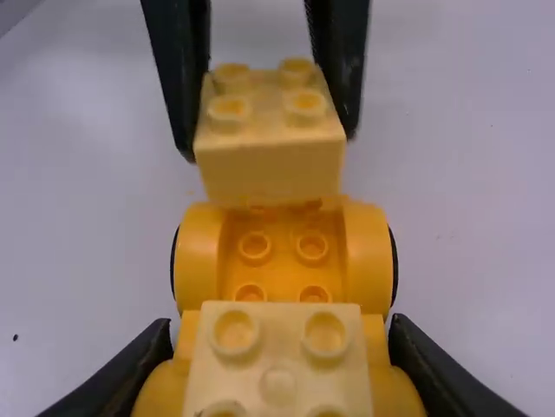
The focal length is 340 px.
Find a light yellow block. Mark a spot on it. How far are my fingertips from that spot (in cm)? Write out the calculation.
Where the fingertips would meet: at (281, 337), depth: about 9.5 cm
Light yellow block: at (269, 147), depth: about 7.4 cm
Forward = object depth - fingertip depth = 7.4 - 9.5 = -2.1 cm
Right of the fingertips: about -0.3 cm
Down from the fingertips: about -4.9 cm
Straight-line distance = sqrt(forward^2 + right^2 + down^2) = sqrt((-2.1)^2 + (-0.3)^2 + (-4.9)^2) = 5.3 cm
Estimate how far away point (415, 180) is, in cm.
14.2
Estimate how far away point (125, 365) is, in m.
0.067
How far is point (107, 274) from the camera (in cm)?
12.0
